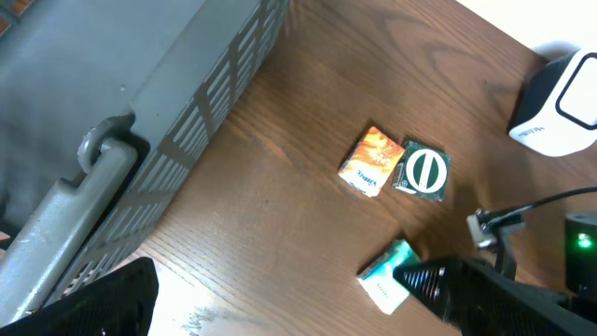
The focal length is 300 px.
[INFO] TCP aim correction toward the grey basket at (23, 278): 12.7 cm left, 3.4 cm down.
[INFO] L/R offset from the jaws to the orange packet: 8.6 cm right.
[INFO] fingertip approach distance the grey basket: 3.1 cm.
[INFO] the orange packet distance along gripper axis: 26.6 cm.
